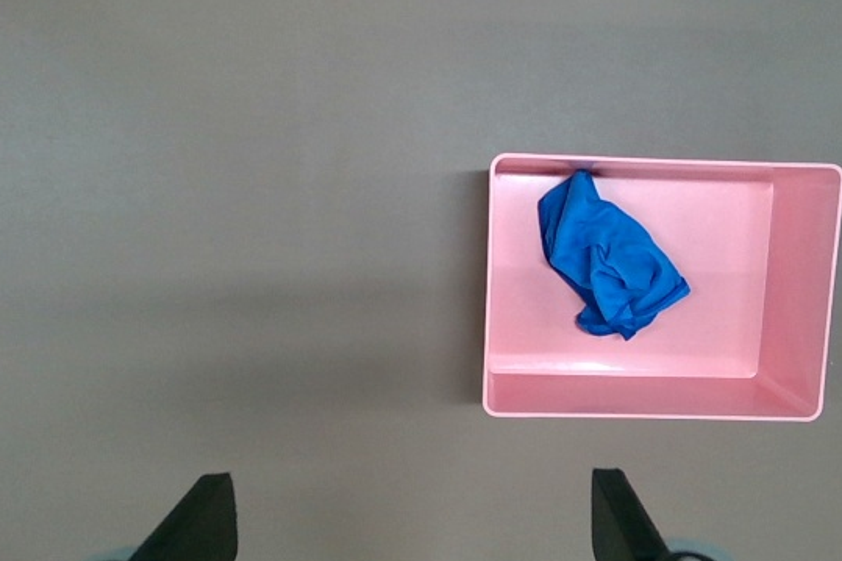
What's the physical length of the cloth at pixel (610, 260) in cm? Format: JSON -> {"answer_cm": 17.1}
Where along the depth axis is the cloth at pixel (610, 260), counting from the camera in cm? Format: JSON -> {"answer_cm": 59.6}
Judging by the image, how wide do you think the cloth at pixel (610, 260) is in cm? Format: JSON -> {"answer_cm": 9.5}
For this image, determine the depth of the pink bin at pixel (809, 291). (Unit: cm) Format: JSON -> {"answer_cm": 58.6}
